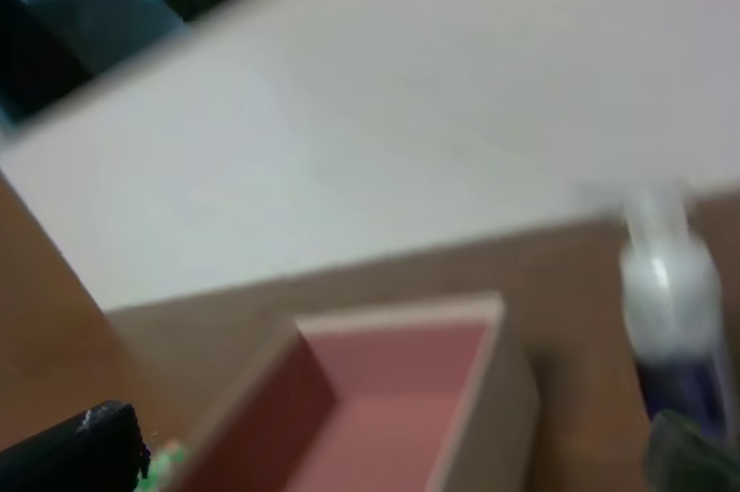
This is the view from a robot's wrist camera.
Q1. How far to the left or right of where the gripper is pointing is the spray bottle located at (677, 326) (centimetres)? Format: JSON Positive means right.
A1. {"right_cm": 13.7}

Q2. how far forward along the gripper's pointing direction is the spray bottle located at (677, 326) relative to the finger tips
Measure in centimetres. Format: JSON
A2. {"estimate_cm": 14.0}

